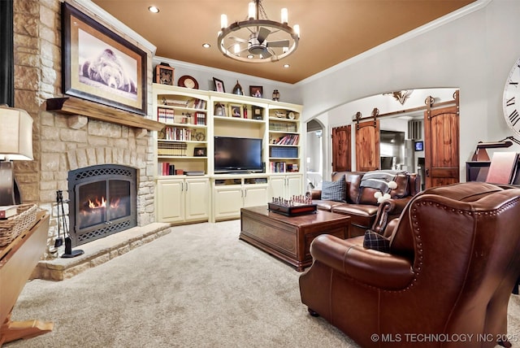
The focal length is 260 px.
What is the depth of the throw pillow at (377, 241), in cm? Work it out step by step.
Edges: (363, 238), (389, 244)
Real span: about 14.0 cm
Span in pixels = sqrt((389 - 363)^2 + (244 - 238)^2) = 27 px
Depth = focal length * real span / span in pixels = 260 * 14.0 / 27 = 134.8 cm
